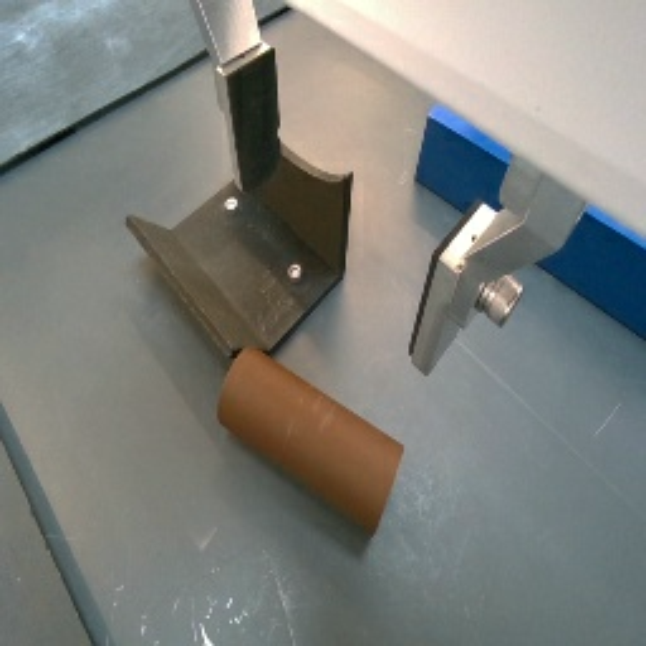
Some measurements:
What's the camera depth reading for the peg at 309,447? 207 mm
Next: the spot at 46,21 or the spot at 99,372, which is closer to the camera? the spot at 99,372
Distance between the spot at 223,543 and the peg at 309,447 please 67 mm
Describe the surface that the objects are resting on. They are on a smooth, grey, lightly scratched flat surface.
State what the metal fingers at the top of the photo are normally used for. They are used for gripping and holding objects.
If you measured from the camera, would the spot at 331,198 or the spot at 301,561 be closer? the spot at 301,561
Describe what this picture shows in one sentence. A brown cylinder lies against a dark, open-sided holder between two metal gripper fingers, with a blue bar in the background.
